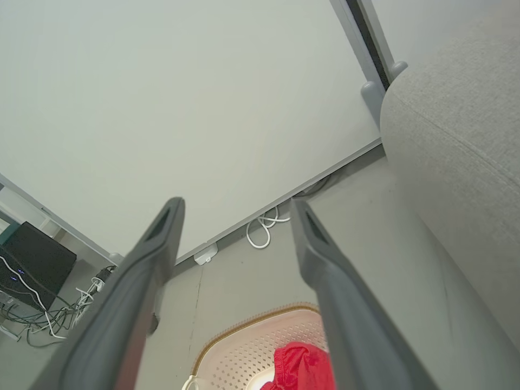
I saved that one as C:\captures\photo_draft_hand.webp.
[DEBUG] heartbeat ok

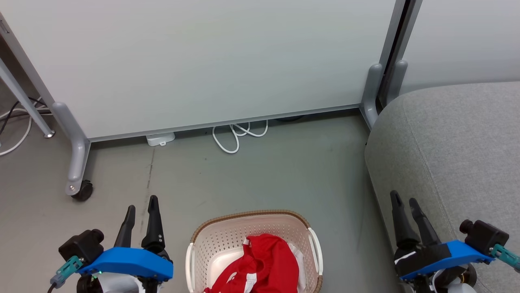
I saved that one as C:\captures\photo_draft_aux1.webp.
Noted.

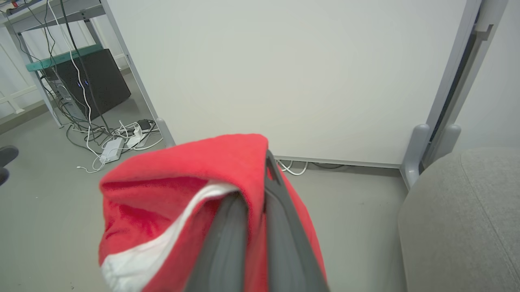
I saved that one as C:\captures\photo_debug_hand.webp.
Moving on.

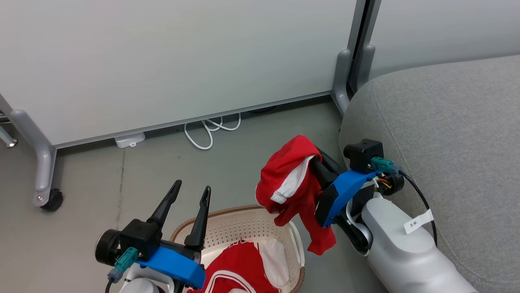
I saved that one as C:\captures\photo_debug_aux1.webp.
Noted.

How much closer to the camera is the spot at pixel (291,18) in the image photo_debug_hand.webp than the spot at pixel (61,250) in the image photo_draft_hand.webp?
143 cm

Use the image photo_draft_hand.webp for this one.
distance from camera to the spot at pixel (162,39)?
roughly 56 cm

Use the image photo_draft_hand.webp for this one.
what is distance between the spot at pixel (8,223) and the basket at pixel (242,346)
roughly 222 cm

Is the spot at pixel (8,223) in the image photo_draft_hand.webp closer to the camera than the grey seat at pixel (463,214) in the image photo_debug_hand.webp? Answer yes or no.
no

